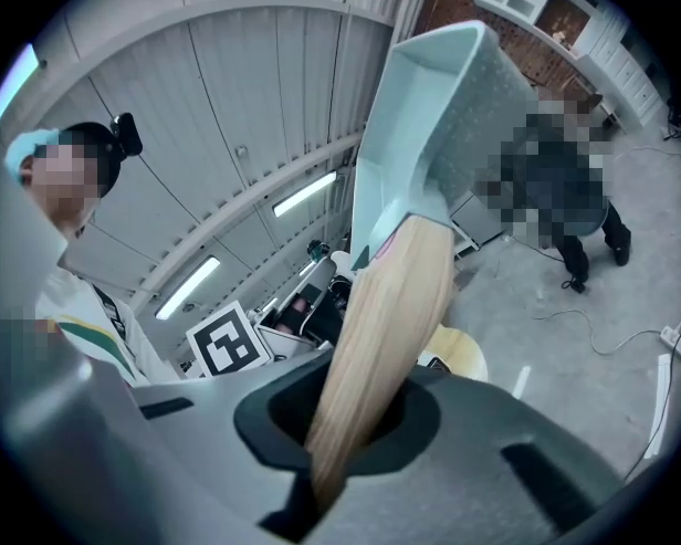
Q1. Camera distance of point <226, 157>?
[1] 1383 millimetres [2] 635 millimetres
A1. [1]

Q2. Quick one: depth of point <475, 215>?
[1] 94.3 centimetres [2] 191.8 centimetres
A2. [2]

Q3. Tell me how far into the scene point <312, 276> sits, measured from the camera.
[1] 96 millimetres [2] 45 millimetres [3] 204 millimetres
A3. [3]

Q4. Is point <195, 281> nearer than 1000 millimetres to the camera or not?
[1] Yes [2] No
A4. [2]

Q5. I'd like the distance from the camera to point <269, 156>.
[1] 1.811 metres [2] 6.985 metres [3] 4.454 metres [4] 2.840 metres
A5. [1]

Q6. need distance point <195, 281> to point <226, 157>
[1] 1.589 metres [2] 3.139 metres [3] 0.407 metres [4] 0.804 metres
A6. [1]

